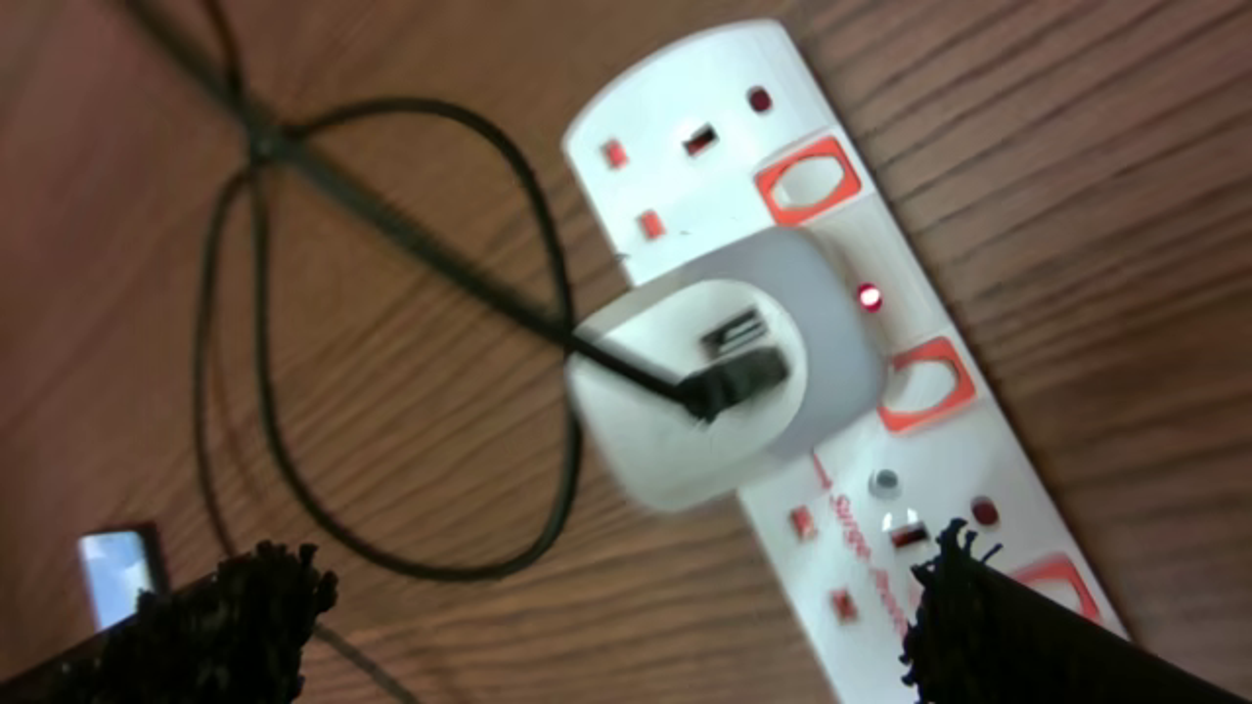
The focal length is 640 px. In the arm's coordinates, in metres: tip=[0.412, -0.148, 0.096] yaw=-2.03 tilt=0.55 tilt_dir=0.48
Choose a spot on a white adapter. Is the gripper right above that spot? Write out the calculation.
White adapter: at (758, 294)
Spot straight below the gripper: (715, 490)
Error right in the image ≈ 0.008 m
Error up in the image ≈ 0.042 m
Image right, in the arm's axes = (cos(yaw), sin(yaw)) = (cos(-2.03), sin(-2.03)) = (-0.443, -0.896)
Image up, in the arm's axes = (-sin(yaw), cos(yaw)) = (0.896, -0.443)
Move = error right × image right + error up × image up = 0.008 × (-0.443, -0.896) + 0.042 × (0.896, -0.443) = (0.034, -0.026) m
Target = tip + move = (0.412, -0.148) + (0.034, -0.026) = (0.446, -0.174) m
Distance to move = √(0.034² + (-0.026)²) = 0.043 m
Lined up (within 0.02 m)? 0.043 ≥ 0.02, so no
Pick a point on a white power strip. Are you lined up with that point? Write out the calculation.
White power strip: at (711, 153)
Spot straight below the gripper: (715, 490)
Error right in the image ≈ -0.013 m
Error up in the image ≈ 0.076 m
Image right, in the arm's axes = (cos(yaw), sin(yaw)) = (cos(-2.03), sin(-2.03)) = (-0.443, -0.896)
Image up, in the arm's axes = (-sin(yaw), cos(yaw)) = (0.896, -0.443)
Move = error right × image right + error up × image up = -0.013 × (-0.443, -0.896) + 0.076 × (0.896, -0.443) = (0.074, -0.022) m
Target = tip + move = (0.412, -0.148) + (0.074, -0.022) = (0.486, -0.170) m
Distance to move = √(0.074² + (-0.022)²) = 0.077 m
Lined up (within 0.02 m)? 0.077 ≥ 0.02, so no
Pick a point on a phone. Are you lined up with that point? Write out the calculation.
Phone: at (120, 554)
Spot straight below the gripper: (715, 490)
Error right in the image ≈ -0.372 m
Error up in the image ≈ -0.116 m
Image right, in the arm's axes = (cos(yaw), sin(yaw)) = (cos(-2.03), sin(-2.03)) = (-0.443, -0.896)
Image up, in the arm's axes = (-sin(yaw), cos(yaw)) = (0.896, -0.443)
Move = error right × image right + error up × image up = -0.372 × (-0.443, -0.896) + (-0.116) × (0.896, -0.443) = (0.061, 0.385) m
Target = tip + move = (0.412, -0.148) + (0.061, 0.385) = (0.473, 0.237) m
Distance to move = √(0.061² + 0.385²) = 0.390 m
Lined up (within 0.02 m)? 0.390 ≥ 0.02, so no
